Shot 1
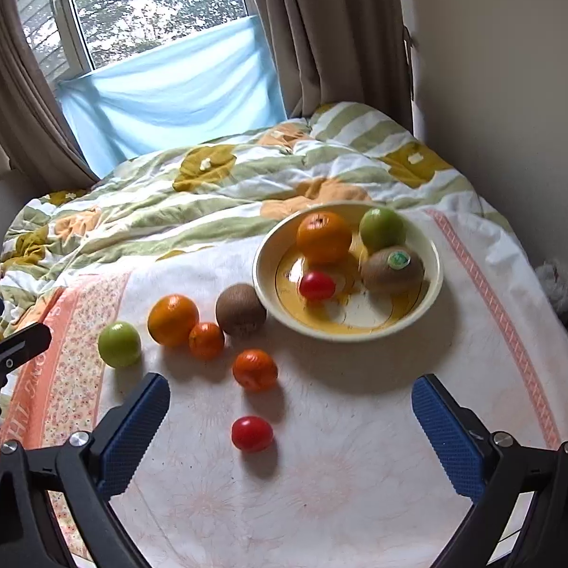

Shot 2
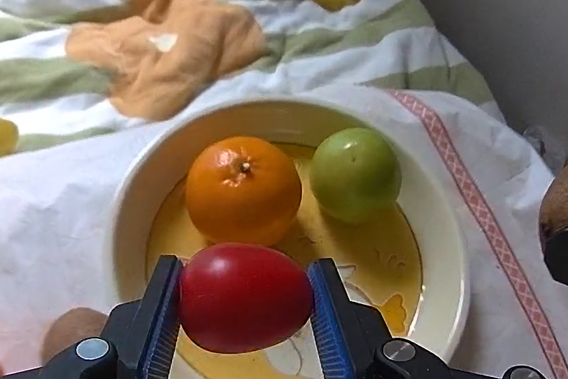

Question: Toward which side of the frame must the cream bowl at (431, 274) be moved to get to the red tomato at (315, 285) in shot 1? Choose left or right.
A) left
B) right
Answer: A

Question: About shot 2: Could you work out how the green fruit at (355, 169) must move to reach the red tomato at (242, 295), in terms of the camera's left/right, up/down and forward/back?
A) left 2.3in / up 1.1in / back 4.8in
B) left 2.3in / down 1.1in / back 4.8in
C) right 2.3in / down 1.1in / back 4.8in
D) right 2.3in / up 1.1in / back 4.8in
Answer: B

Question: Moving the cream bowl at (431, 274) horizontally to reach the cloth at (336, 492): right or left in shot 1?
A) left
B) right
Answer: A

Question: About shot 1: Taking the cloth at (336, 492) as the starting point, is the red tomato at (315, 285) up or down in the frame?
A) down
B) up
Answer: B

